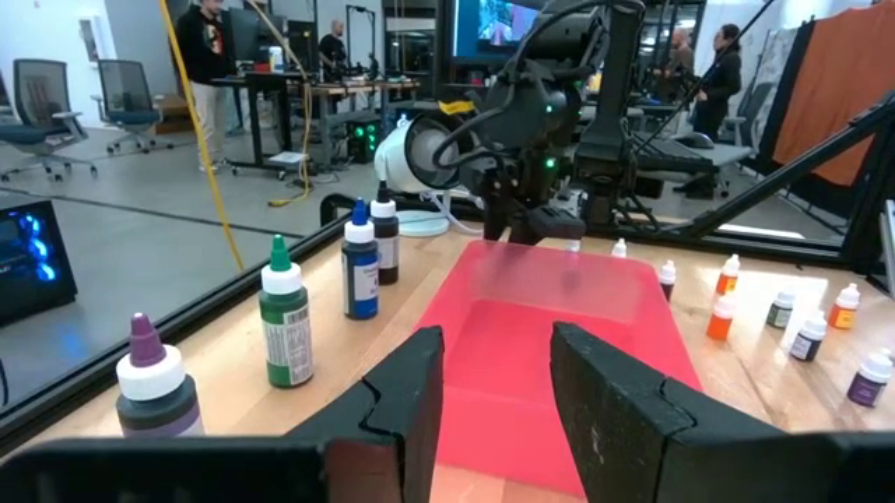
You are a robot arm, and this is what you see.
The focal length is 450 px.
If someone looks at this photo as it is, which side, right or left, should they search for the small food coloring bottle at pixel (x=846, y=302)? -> right
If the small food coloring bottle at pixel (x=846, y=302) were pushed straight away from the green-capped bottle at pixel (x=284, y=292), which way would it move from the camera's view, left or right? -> right
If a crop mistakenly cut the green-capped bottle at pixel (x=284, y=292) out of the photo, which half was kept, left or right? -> right
